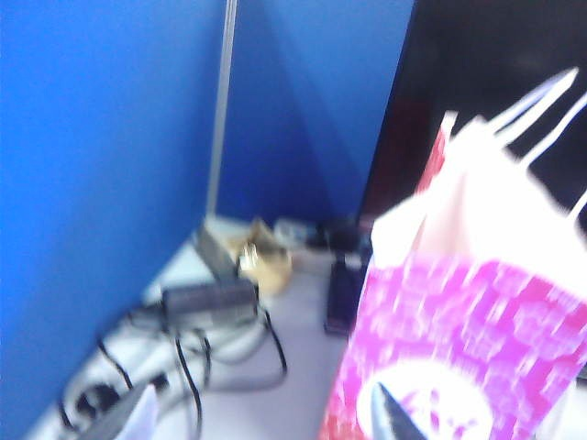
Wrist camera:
Q: Measured from the camera, is the spot at pixel (330, 156) farther than the spot at pixel (245, 334)?
A: yep
Q: Say the depth of the spot at pixel (110, 421). I need it in cm.
A: approximately 8.1cm
Q: Depth ordering question: the spot at pixel (421, 258) in front of the spot at pixel (5, 357) relative to the camera?
A: yep
Q: Determine the distance from the spot at pixel (110, 421) to the spot at pixel (402, 144). I need it in cm.
A: approximately 44.2cm
Q: Compute the depth of the spot at pixel (402, 144) in camera coordinates. I need it in cm.
A: approximately 47.6cm
Q: camera to the spot at pixel (23, 233) distance pls
I need it in cm.
A: approximately 28.2cm
Q: Distance, the spot at pixel (330, 156) to the spot at pixel (23, 233)? I need it in cm.
A: approximately 49.0cm
